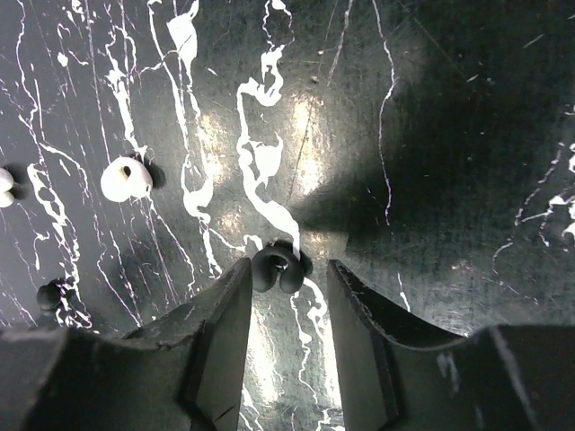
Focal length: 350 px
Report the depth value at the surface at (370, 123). ~0.131 m
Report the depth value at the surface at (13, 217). ~0.264 m
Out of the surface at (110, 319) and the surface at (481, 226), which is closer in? the surface at (481, 226)
